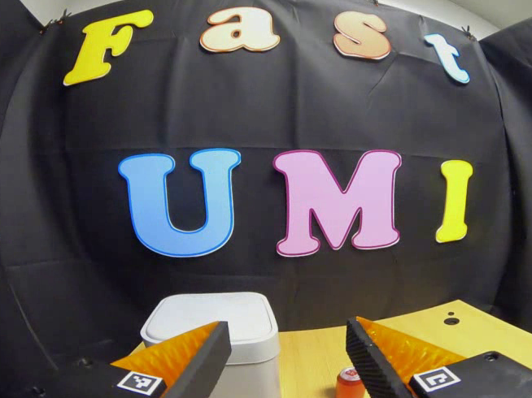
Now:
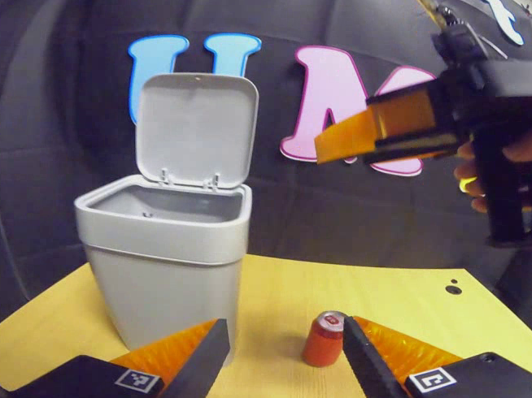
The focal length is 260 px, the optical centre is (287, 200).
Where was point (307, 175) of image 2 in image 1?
[303, 264]
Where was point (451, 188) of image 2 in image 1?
[430, 243]
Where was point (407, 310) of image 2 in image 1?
hidden
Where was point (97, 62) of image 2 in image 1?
[88, 179]
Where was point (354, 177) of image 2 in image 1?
[342, 257]
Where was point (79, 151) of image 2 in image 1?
[89, 263]
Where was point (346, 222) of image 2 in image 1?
[346, 294]
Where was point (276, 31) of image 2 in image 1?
[251, 138]
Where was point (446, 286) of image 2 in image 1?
[445, 319]
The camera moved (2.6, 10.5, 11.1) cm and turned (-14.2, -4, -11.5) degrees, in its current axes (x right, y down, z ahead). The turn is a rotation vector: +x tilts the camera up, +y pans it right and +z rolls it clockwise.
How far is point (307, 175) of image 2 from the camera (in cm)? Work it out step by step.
In image 1: (303, 264)
Lens distortion: too large to triangulate
Depth by eye ≈ 62.1 cm
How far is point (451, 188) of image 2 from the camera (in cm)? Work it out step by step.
In image 1: (430, 243)
Lens distortion: too large to triangulate
Depth by eye ≈ 62.5 cm
